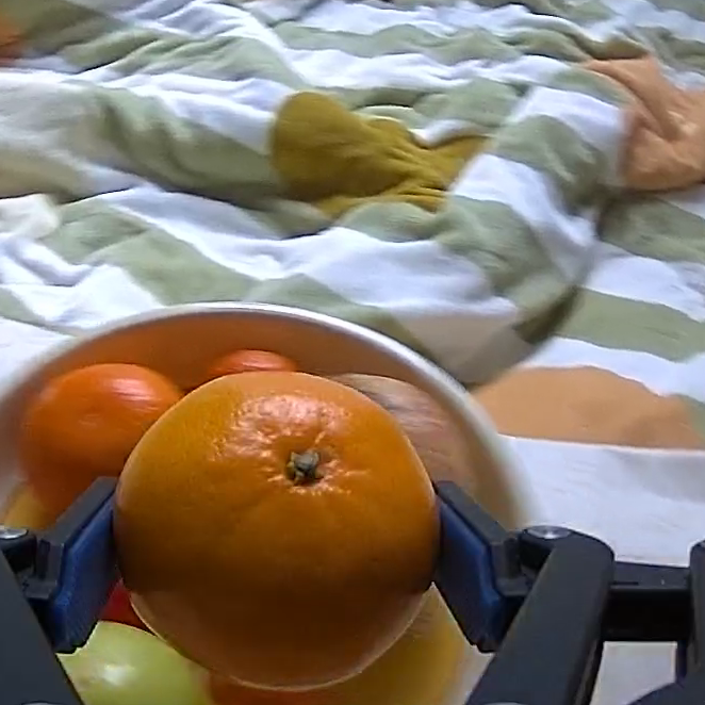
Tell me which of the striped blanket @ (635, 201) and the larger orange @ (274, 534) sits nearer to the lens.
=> the larger orange
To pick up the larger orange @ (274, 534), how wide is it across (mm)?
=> About 48 mm across.
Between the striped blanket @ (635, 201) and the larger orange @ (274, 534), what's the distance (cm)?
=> It comes to 65.0 cm.
